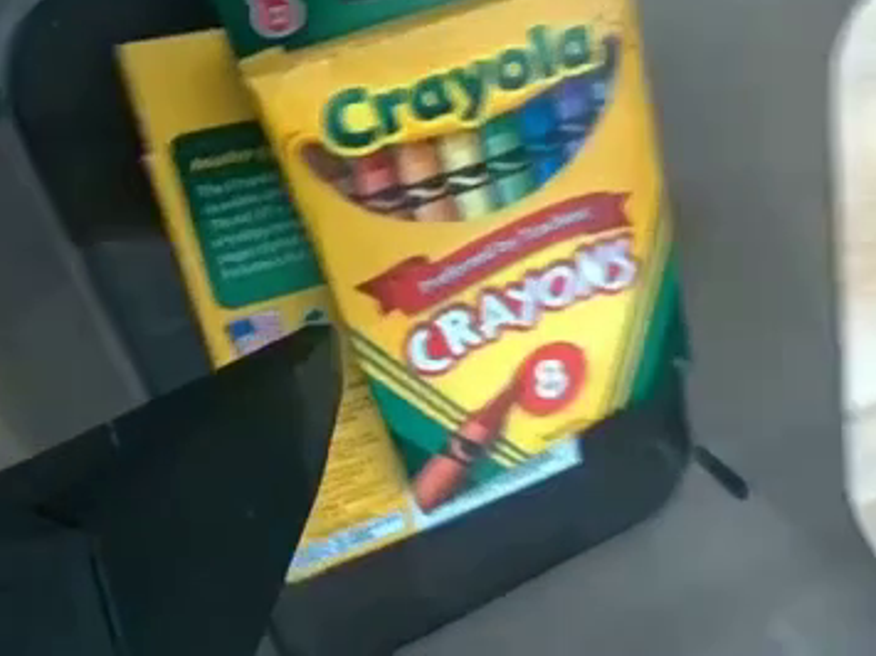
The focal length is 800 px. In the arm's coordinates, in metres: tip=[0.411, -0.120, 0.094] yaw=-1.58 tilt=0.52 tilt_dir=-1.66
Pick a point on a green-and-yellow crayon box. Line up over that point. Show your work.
Green-and-yellow crayon box: pixel (460, 122)
Going straight down, the gripper lands at: (460, 221)
Error right in the picture: about 0.002 m
Error up in the picture: about 0.019 m
Picture right, in the arm's axes = (cos(yaw), sin(yaw)) = (cos(-1.58), sin(-1.58)) = (-0.009, -1.000)
Picture up, in the arm's axes = (-sin(yaw), cos(yaw)) = (1.000, -0.009)
Move = error right * picture right + error up * picture up = 0.002 * (-0.009, -1.000) + 0.019 * (1.000, -0.009) = (0.019, -0.002) m
New position = tip + move = (0.411, -0.120) + (0.019, -0.002) = (0.430, -0.122) m
Distance to move = sqrt(0.019^2 + (-0.002)^2) = 0.019 m
Lined up to begin with (within 0.02 m)? 0.019 < 0.02, so yes
